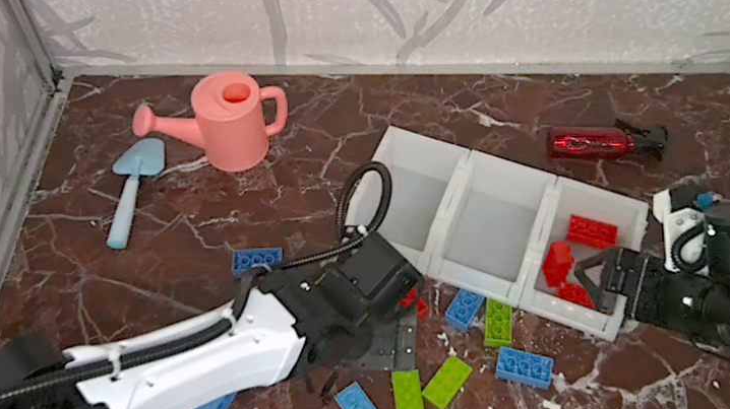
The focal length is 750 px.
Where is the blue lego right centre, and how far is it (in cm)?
(511, 364), 89.8 cm
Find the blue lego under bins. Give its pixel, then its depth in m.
(462, 310), 0.942 m
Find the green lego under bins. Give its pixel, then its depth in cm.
(498, 313), 93.9 cm
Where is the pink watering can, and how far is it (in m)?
(235, 119), 1.026 m
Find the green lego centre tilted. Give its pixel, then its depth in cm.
(444, 382), 89.3 cm
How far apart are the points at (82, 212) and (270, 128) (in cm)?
29.2
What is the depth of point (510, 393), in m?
0.891
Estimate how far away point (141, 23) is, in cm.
120.2
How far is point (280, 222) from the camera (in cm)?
104.8
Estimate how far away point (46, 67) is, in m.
1.234
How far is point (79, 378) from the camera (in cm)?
46.1
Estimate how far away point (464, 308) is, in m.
0.943
